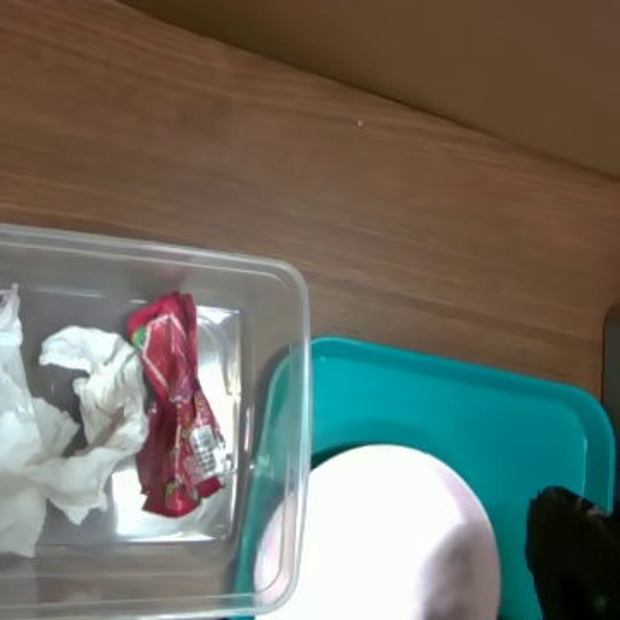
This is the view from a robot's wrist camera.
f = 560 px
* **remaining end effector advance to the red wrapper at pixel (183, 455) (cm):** 20
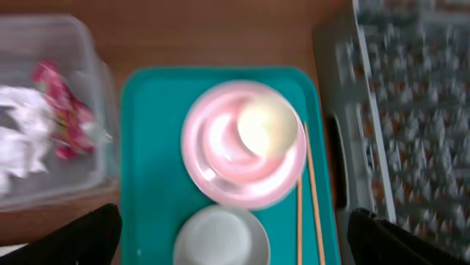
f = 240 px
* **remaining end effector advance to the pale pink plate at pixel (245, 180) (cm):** 19
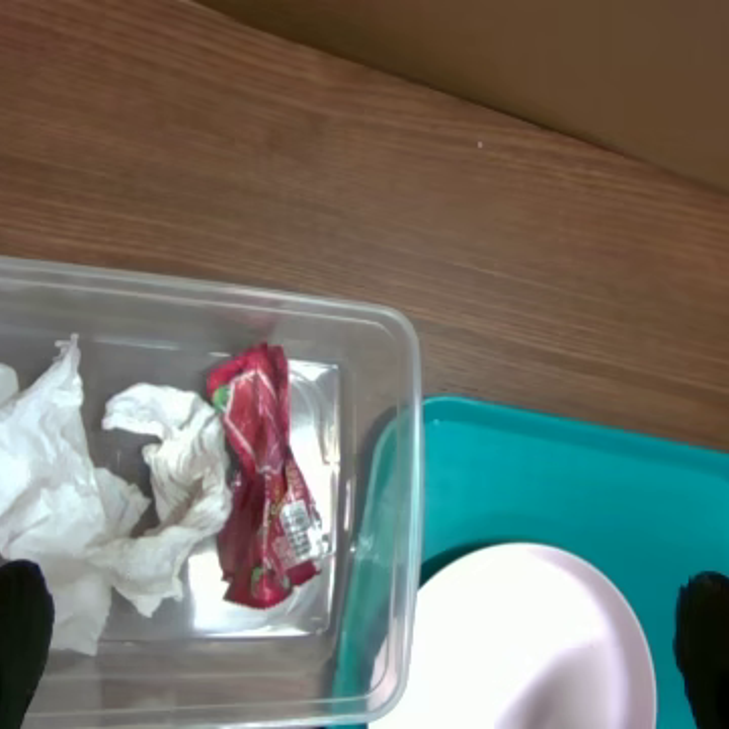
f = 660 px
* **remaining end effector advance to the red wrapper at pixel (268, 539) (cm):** 20
